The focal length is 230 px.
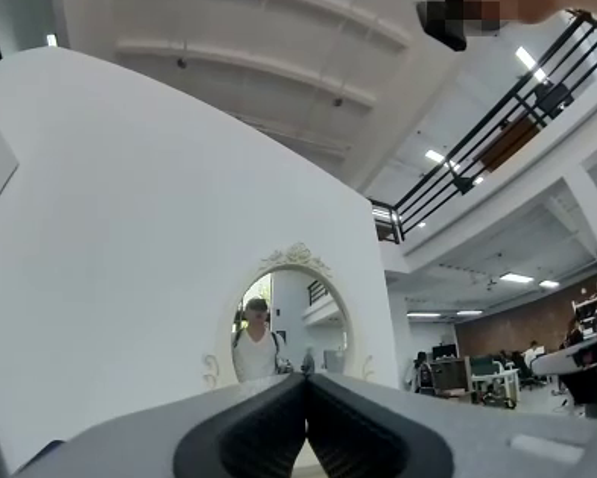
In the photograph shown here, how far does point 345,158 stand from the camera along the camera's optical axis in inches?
237.91

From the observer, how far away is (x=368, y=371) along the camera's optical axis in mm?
785

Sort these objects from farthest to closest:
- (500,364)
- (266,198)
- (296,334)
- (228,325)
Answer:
(500,364) > (266,198) > (296,334) > (228,325)

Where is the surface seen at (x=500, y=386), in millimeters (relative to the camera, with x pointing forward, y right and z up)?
(3471, 4557, -3202)

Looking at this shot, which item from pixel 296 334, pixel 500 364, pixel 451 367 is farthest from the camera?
pixel 500 364

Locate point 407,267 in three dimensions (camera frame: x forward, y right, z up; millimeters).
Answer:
(3384, 1728, -436)

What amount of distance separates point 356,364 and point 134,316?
81.2 centimetres

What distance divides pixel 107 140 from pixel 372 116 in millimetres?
5408

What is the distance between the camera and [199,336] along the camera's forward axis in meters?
0.68

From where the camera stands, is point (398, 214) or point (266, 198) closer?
point (266, 198)

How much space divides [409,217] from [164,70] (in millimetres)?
5522

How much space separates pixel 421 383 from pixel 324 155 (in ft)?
18.32

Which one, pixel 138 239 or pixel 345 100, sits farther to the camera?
pixel 345 100

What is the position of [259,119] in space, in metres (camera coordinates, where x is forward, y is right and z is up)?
(5.065, -0.917, 2.808)

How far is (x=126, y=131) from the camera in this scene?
1008 millimetres

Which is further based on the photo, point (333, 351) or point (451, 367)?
point (451, 367)

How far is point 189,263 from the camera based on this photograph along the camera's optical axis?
788mm

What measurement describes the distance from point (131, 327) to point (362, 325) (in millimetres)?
858

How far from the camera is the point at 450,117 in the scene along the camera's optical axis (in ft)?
14.17

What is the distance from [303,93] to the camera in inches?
179.32

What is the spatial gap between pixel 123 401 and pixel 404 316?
493.5 centimetres

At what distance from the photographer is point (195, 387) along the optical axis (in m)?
0.59

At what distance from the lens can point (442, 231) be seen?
282.2 cm
